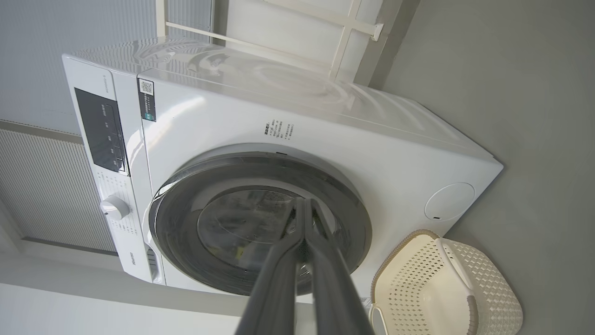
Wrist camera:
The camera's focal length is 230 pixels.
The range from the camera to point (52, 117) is 118.3 centimeters.
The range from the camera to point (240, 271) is 58.8 centimeters.
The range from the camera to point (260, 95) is 38.3 centimeters.
